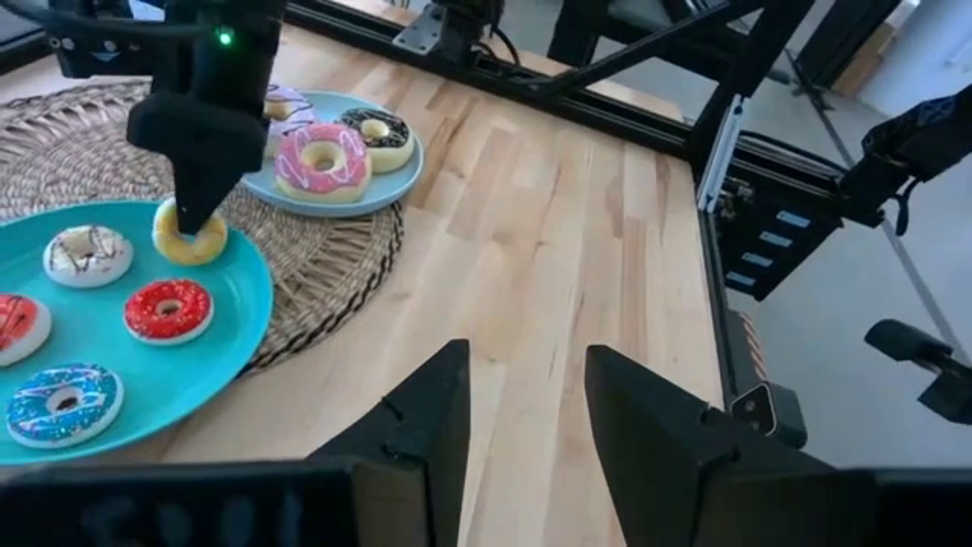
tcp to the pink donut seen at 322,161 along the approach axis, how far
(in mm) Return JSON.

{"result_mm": 356}

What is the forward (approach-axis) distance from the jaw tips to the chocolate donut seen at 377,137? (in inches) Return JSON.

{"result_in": 16.0}

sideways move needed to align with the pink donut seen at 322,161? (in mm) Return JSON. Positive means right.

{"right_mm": -163}

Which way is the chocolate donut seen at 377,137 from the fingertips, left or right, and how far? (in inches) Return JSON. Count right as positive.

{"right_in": -4.9}

